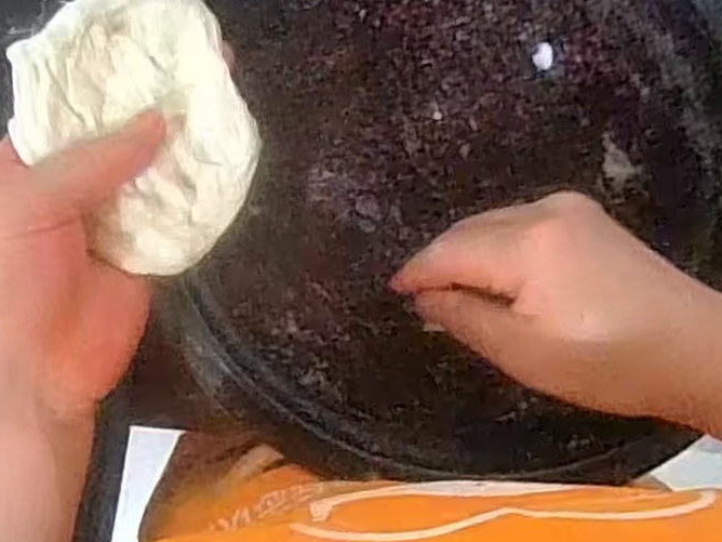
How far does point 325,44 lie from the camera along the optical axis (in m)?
0.46

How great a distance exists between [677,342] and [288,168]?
228 mm

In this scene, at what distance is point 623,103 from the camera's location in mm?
454

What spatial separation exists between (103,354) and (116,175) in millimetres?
64

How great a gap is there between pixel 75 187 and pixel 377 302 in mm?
184

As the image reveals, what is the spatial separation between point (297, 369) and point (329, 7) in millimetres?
207

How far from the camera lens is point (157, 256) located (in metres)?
0.29

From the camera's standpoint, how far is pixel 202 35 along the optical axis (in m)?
0.29

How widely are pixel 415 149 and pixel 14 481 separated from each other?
11.32 inches

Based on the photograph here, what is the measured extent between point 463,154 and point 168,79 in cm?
21.0

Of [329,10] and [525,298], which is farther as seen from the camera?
[329,10]

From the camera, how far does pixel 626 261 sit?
1.035 feet

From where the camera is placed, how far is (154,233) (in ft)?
0.96

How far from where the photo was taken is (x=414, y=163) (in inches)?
18.16

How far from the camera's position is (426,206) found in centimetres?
45.6

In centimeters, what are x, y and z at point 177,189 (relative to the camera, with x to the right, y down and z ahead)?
(-6.9, -3.1, 29.7)

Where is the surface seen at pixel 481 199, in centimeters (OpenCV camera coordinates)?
(6.5, -4.1, 46.3)

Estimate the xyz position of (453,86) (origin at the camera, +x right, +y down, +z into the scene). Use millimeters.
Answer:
(51, -106, 467)

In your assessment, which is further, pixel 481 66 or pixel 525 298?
pixel 481 66

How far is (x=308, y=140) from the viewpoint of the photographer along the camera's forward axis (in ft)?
1.50
